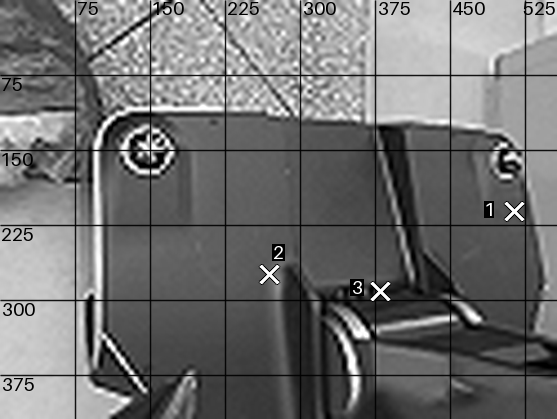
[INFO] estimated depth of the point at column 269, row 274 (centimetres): 46.9
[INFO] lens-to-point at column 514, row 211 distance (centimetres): 68.8
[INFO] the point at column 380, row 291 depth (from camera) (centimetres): 57.6
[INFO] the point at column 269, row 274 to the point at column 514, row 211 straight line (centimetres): 45.7
